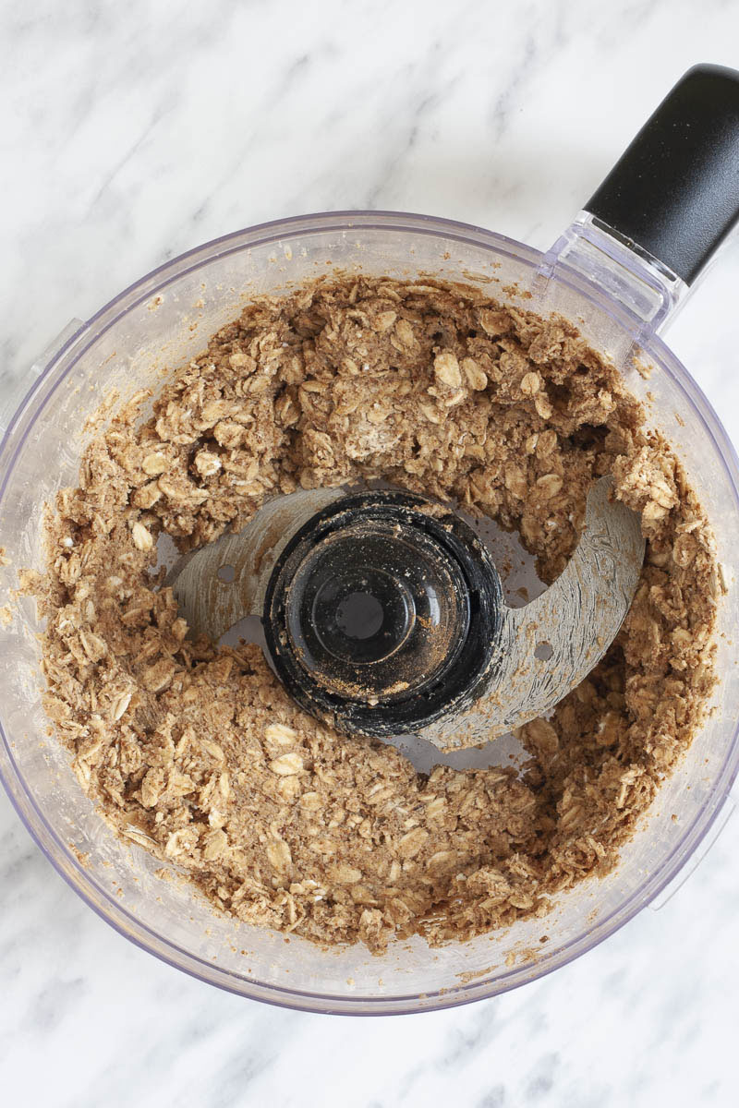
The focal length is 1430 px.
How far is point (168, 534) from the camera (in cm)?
42.4
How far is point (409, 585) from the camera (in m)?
0.40
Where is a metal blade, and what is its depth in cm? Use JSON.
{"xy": [559, 628], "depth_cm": 40.9}
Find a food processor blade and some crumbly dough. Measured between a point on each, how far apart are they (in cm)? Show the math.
Food processor blade: pixel (411, 610), depth ≈ 39.6 cm
Crumbly dough: pixel (235, 715), depth ≈ 41.1 cm
Difference in the image plane ≈ 5.9 cm
Depth difference = 41.1 − 39.6 = 1.5 cm
Straight-line distance = √(difference in the image plane² + depth difference²) = √(5.9² + 1.5²) = 6.1 cm
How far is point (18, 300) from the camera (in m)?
0.43
